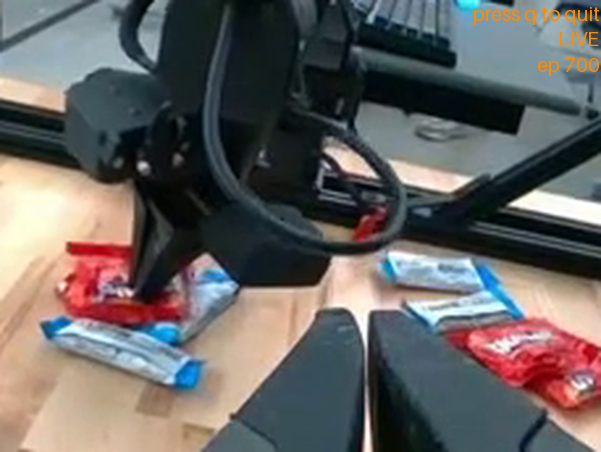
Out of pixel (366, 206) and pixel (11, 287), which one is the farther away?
pixel (366, 206)

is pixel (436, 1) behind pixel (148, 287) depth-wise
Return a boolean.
true

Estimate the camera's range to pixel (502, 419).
75 mm

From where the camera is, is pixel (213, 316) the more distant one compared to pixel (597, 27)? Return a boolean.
false

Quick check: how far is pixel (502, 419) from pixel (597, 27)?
4224 mm

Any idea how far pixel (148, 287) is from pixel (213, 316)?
60 mm

